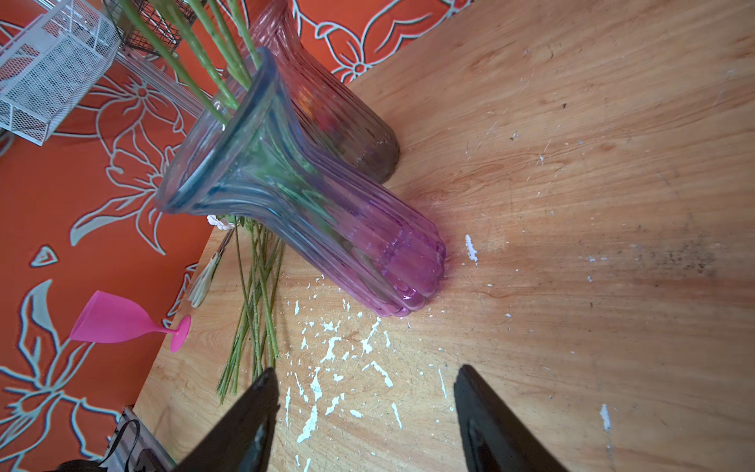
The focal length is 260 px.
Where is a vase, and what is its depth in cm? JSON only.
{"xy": [247, 168], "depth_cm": 12.4}
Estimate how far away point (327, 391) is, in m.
0.290
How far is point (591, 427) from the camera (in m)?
0.162
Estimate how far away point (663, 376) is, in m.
0.154
